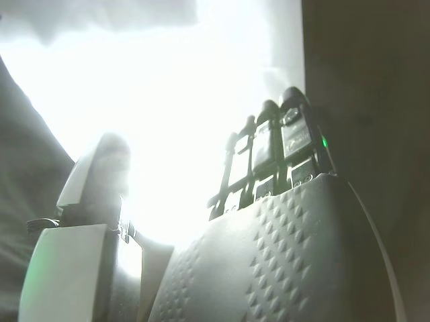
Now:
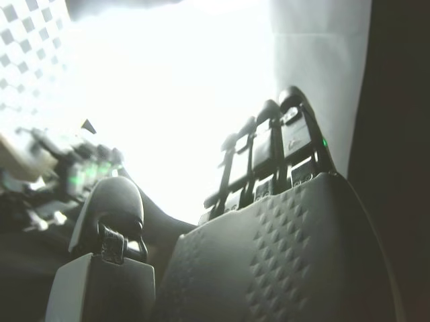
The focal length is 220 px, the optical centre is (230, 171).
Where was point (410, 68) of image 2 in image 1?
[339, 92]
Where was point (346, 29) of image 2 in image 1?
[286, 64]
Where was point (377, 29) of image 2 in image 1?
[310, 64]
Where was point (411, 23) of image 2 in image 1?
[334, 59]
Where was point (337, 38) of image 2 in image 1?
[280, 71]
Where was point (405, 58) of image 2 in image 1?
[334, 85]
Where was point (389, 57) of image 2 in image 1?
[322, 84]
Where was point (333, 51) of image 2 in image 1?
[279, 81]
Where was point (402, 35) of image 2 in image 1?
[329, 68]
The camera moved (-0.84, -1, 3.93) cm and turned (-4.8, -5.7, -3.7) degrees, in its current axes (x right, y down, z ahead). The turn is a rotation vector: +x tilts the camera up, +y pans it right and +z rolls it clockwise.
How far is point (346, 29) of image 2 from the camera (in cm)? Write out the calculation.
Same point in image 1: (286, 64)
Lens distortion: small
Without the rotation = (286, 64) rotated by (4.8, 5.7, 3.7) degrees = (321, 41)
Disparity in x = 321 - 346 = -25 px
Pixels from centre = 321 - 230 = 91 px
Depth = (focal length * move right - pixels from centre * move ahead) / disparity = (220 * (-0.84) - 91 * 3.93) / (-25) = (-184.8 - 357.63) / (-25) = -542.43 / (-25) = 21.7 cm
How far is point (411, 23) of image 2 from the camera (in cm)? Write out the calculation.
Same point in image 1: (334, 59)
Lens distortion: too large to triangulate
Depth: about 19.7 cm
